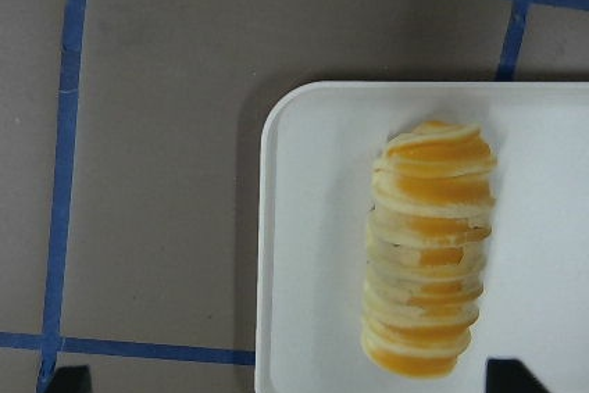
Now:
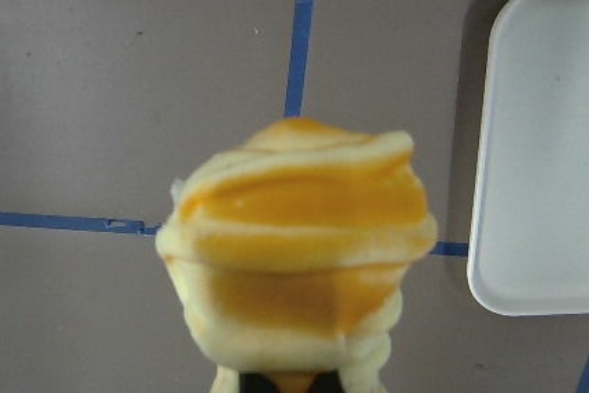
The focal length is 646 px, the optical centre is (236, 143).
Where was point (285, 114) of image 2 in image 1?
[53, 209]
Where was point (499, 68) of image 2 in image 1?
[276, 169]
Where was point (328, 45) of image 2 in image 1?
[97, 138]
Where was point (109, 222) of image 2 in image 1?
out of view
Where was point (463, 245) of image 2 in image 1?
[250, 353]
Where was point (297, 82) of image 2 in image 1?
[66, 176]
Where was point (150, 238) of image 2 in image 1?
out of view
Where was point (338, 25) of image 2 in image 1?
[106, 118]
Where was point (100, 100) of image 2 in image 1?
out of view
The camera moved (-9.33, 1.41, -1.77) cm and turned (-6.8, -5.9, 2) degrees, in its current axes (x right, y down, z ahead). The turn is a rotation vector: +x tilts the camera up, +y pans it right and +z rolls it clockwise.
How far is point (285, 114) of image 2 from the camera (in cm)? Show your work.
In image 1: (53, 209)
Lens distortion: small
With the camera's turn undone = (53, 209) rotated by (6.8, 5.9, -2) degrees = (125, 136)
Parallax in x = 125 - 285 = -160 px
Pixels from centre = 125 - 236 = -111 px
Depth = (focal length * move right - pixels from centre * move ahead) / parallax = (646 * (-9.33) - (-111) * (-1.77)) / (-160) = (-6027.18 - 196.47) / (-160) = -6223.65 / (-160) = 38.9 cm
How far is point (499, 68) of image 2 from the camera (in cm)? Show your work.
In image 1: (276, 169)
Lens distortion: small
With the camera's turn undone = (276, 169) rotated by (6.8, 5.9, -2) degrees = (343, 89)
Parallax in x = 343 - 499 = -156 px
Pixels from centre = 343 - 236 = 107 px
Depth = (focal length * move right - pixels from centre * move ahead) / parallax = (646 * (-9.33) - 107 * (-1.77)) / (-156) = (-6027.18 - (-189.39)) / (-156) = -5837.79 / (-156) = 37.4 cm
